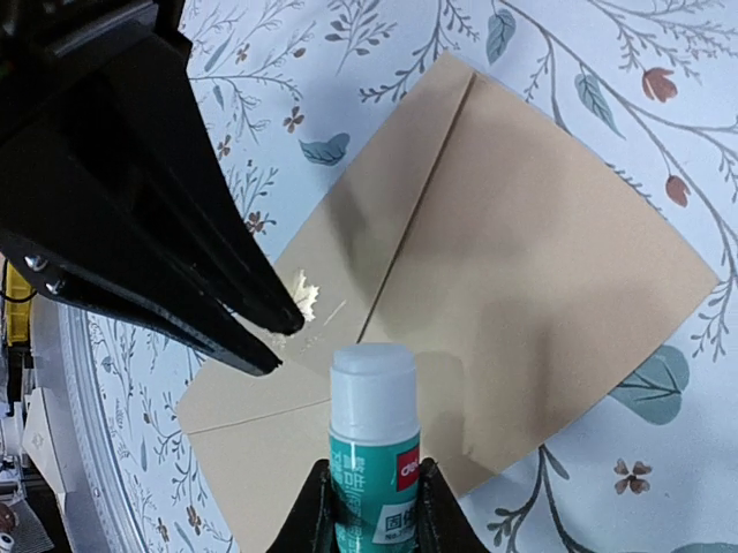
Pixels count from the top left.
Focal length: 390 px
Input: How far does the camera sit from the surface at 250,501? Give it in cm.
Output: 15.4 centimetres
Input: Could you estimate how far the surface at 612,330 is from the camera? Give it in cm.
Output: 8.5 centimetres
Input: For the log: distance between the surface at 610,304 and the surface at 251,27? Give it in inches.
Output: 9.3 inches
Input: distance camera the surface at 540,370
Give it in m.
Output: 0.094 metres
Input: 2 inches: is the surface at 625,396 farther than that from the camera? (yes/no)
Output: Yes
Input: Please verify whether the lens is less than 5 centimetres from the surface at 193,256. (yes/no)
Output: No
